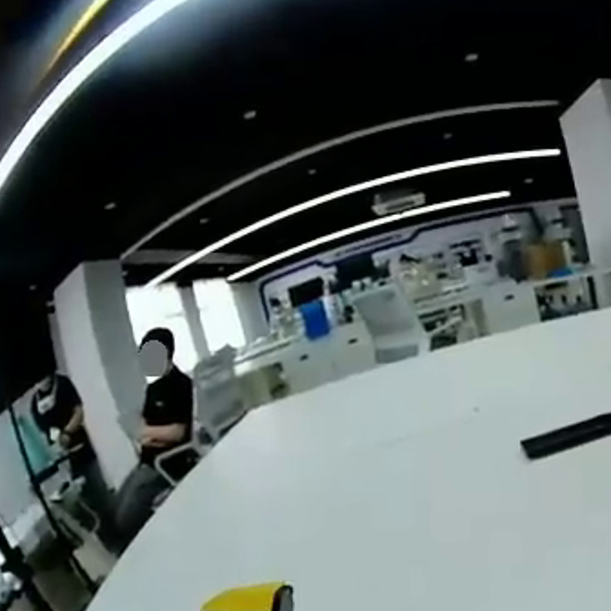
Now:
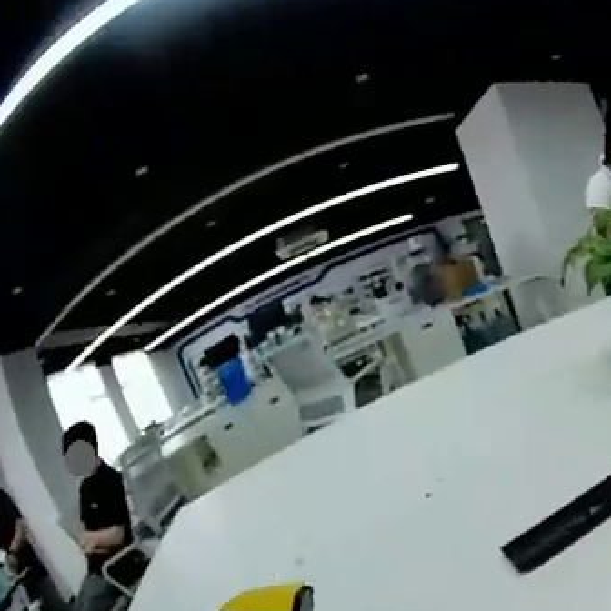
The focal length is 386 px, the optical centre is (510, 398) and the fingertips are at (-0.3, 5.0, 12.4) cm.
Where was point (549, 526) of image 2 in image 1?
[561, 433]
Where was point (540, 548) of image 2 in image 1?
[551, 444]
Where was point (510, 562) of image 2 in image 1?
[524, 451]
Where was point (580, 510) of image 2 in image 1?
[588, 426]
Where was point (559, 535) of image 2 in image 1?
[567, 438]
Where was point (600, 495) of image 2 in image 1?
[606, 420]
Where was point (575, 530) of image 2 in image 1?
[581, 437]
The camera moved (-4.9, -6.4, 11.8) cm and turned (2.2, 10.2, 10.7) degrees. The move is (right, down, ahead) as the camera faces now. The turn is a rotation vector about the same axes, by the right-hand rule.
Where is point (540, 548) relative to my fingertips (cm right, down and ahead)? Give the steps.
Match in image 1: (551, 444)
Lens distortion: too large to triangulate
Estimated depth ≈ 33.0 cm
Right of the camera ≈ 2.8 cm
Down from the camera ≈ 13.5 cm
Offset = (right, down, depth) − fingertips = (2.8, 13.5, 33.0) − (-0.3, 5.0, 12.4) = (3.1, 8.5, 20.6) cm
Between the fingers? no
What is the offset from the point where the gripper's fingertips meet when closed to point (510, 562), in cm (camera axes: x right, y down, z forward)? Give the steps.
Match in image 1: (524, 451)
Lens distortion: too large to triangulate
Estimated depth ≈ 33.9 cm
Right of the camera ≈ 0.0 cm
Down from the camera ≈ 15.4 cm
Offset = (right, down, depth) − fingertips = (0.0, 15.4, 33.9) − (-0.3, 5.0, 12.4) = (0.3, 10.4, 21.5) cm
Between the fingers? no
